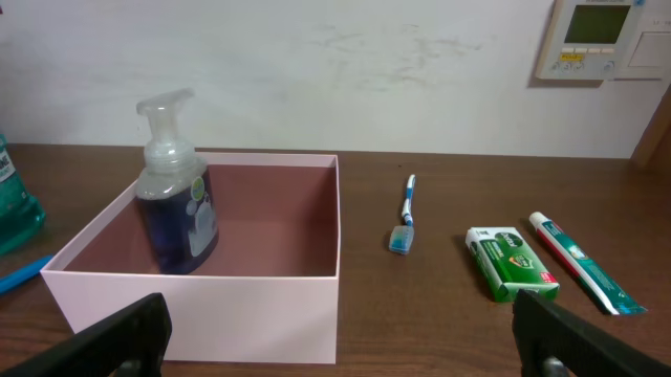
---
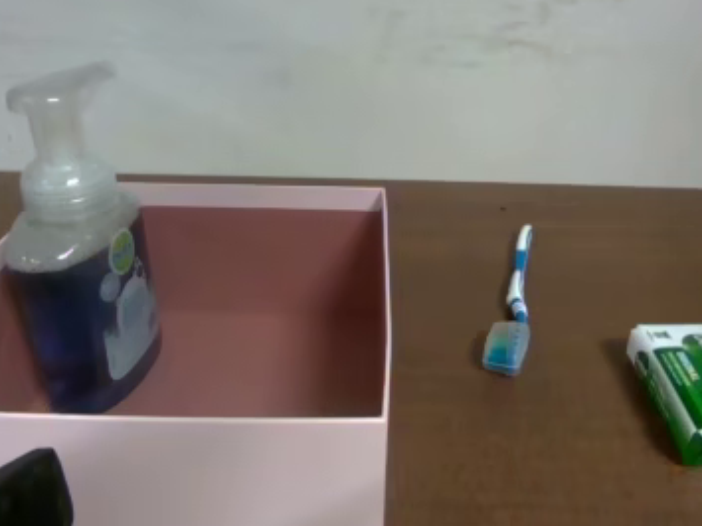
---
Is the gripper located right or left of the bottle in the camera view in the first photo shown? right
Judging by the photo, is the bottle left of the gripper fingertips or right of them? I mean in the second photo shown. left
